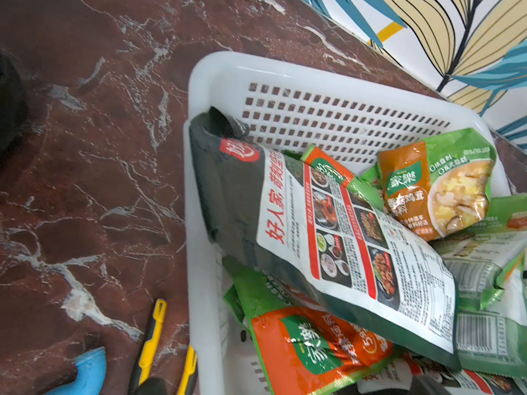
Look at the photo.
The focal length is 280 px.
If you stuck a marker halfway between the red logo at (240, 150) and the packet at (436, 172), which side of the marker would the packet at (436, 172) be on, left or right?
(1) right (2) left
(1)

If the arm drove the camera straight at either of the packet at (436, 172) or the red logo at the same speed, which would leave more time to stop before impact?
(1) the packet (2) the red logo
(1)

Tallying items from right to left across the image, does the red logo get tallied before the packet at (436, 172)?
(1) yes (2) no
(2)

